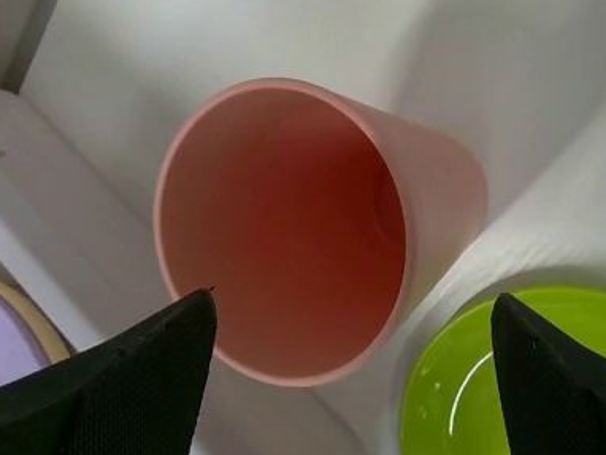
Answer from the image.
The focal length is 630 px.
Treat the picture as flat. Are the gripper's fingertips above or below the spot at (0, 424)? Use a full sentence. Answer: In the picture, the gripper's fingertips are above the spot at (0, 424).
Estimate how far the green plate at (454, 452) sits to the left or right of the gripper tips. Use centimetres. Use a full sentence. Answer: The left/right displacement of the green plate at (454, 452) relative to the tool tip is 4.2 cm right.
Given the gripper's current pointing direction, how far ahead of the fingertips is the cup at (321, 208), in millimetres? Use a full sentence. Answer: Projected onto the approach axis, the distance from the fingertips to the cup at (321, 208) comes to 92 mm.
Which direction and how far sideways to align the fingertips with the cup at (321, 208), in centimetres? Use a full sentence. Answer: Taken left-right from the claw, the cup at (321, 208) is located 1.8 cm left.
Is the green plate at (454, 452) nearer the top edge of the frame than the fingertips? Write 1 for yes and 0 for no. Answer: 0.
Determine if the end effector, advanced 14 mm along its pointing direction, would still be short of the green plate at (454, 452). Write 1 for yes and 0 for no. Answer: 1
